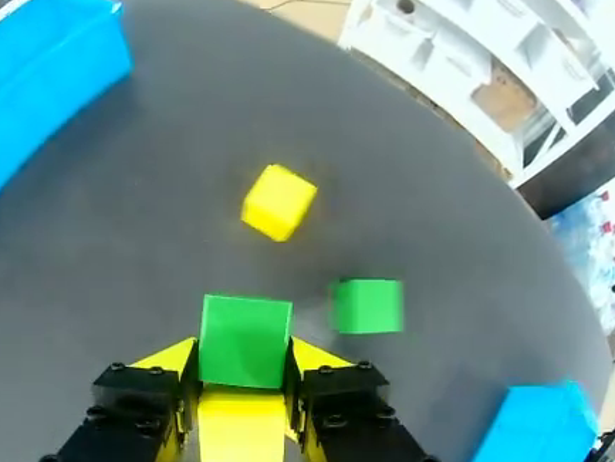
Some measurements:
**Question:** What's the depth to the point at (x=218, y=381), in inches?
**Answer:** 3.6 in

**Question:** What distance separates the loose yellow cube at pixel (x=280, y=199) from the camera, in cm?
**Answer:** 16.8 cm

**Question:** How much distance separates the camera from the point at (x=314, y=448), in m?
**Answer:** 0.063 m

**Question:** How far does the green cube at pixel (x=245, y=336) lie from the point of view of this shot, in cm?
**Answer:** 9.9 cm

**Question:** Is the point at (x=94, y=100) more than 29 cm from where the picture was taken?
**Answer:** No

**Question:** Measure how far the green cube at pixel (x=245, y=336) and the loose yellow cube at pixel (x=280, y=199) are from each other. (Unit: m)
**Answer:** 0.088 m

